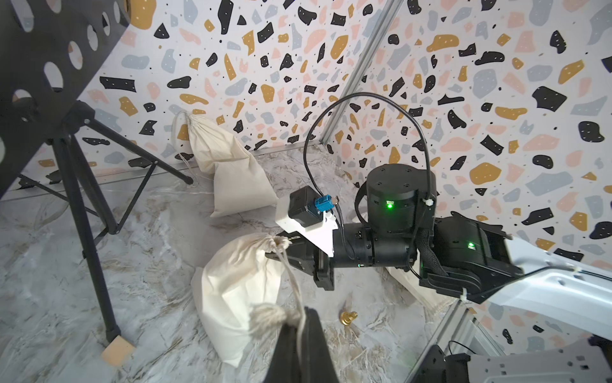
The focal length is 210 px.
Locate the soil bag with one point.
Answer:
(235,281)

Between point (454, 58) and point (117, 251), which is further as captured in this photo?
point (454, 58)

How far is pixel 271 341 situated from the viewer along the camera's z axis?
44.0cm

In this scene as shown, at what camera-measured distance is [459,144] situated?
23.87 inches

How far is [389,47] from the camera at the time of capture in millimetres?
675

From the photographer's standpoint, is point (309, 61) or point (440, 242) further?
point (309, 61)

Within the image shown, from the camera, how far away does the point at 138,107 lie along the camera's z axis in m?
0.45

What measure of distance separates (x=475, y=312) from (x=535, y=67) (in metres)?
0.65

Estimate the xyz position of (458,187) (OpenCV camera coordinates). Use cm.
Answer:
(46.5, -3.3, 63.5)

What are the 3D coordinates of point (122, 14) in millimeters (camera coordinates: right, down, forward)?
(-250, -241, 299)

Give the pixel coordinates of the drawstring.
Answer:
(293,281)

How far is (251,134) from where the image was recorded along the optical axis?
701 millimetres

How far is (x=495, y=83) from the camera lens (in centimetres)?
52.6

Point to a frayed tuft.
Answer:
(264, 320)

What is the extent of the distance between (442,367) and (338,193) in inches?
20.05

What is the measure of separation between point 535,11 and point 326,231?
657 mm

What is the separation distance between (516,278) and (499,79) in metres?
0.53

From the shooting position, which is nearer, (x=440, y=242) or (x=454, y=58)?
(x=440, y=242)

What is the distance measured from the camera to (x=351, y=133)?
2.788 feet

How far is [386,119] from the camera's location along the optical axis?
2.421ft
